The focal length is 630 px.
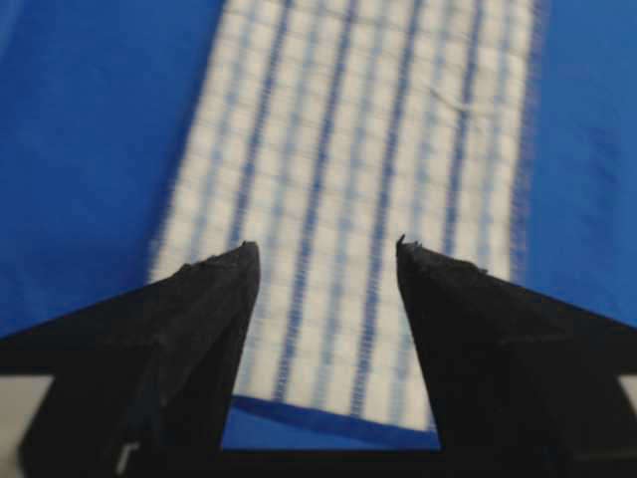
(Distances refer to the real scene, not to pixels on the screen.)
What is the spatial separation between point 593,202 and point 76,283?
20.8 cm

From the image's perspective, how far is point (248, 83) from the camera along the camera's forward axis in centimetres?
26.5

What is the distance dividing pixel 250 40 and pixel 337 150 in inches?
2.47

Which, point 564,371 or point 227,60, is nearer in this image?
point 564,371

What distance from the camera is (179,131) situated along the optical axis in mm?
256

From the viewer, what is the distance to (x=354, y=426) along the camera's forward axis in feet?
0.748

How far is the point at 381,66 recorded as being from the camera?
0.892ft

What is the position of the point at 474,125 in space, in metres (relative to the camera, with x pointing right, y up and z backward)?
(0.071, 0.046, -0.268)

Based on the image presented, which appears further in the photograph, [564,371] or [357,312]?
[357,312]

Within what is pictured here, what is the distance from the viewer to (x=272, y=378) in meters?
0.231

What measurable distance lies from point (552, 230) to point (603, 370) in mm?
191

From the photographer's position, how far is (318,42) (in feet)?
0.897

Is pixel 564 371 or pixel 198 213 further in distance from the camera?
pixel 198 213

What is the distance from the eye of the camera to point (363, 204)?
25.4 centimetres

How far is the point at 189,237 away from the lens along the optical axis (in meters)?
0.242

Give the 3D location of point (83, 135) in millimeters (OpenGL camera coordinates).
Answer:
(-89, 40, -252)

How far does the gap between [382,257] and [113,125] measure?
120 mm

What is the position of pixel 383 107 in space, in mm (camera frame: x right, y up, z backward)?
(32, 54, -267)

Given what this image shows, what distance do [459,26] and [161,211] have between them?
15.0 centimetres

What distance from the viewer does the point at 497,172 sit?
262mm

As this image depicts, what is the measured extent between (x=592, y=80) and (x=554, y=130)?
0.107 ft
